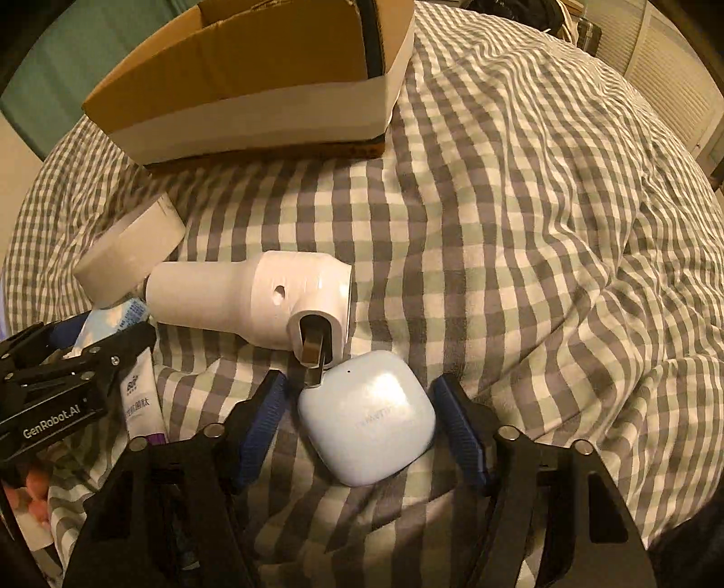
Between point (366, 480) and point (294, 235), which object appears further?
point (294, 235)

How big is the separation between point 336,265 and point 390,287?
2.8 cm

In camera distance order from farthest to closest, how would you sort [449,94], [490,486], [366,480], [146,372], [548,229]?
[449,94]
[548,229]
[146,372]
[366,480]
[490,486]

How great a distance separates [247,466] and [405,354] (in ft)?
0.239

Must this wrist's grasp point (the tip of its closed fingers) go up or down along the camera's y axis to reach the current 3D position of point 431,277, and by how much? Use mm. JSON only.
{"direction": "up", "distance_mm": 47}

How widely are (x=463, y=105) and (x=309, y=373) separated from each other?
0.188 meters

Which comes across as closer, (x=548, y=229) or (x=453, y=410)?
(x=453, y=410)

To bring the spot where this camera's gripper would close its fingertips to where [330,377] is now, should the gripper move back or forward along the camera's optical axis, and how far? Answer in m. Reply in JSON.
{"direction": "back", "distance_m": 0.033}

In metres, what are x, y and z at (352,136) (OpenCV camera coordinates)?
(-0.005, -0.091, 0.132)

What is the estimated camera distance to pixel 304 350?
0.321 ft

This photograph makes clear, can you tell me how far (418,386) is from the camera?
98 millimetres

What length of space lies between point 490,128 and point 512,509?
0.564ft

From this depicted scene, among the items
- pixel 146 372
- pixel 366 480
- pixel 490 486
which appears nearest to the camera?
pixel 490 486

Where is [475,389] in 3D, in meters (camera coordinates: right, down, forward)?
(0.046, 0.034, 0.101)

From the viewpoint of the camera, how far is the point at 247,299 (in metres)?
0.097

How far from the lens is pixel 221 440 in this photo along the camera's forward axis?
0.225 feet

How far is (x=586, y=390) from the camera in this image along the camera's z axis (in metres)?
0.076

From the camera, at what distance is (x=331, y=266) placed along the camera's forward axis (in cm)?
10.3

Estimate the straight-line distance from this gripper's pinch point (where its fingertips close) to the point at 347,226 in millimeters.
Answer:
74

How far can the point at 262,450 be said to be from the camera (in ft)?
0.261

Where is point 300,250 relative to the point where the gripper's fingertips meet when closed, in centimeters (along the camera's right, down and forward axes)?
(-3.0, -6.2, 0.1)

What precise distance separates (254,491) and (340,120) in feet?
0.577

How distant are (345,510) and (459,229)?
121 mm

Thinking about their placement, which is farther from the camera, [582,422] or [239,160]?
[239,160]

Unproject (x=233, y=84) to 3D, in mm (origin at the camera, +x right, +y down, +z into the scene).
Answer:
(-62, -105, 93)

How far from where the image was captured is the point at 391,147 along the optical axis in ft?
0.488

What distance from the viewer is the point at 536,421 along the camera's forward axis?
7.4cm
